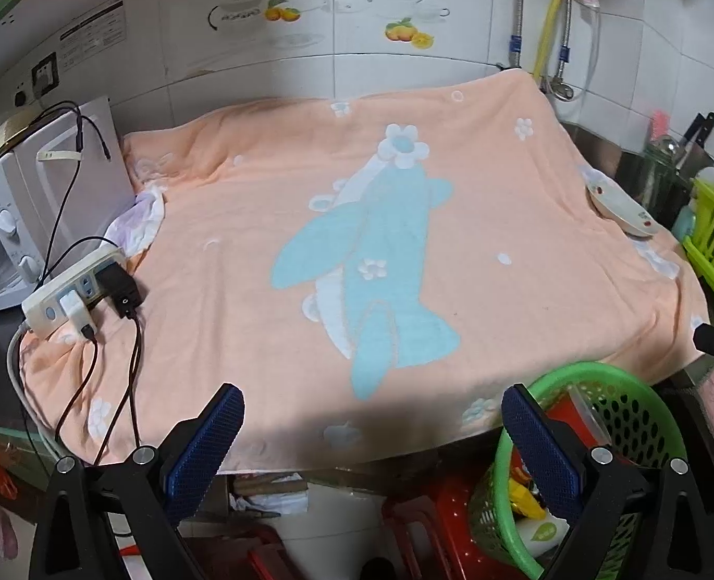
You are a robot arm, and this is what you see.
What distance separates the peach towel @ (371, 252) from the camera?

39.5 cm.

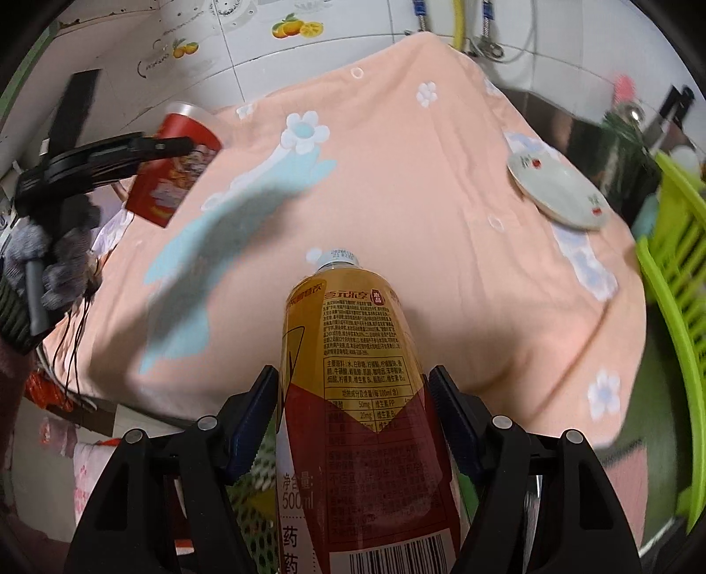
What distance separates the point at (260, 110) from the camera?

43.4 cm.

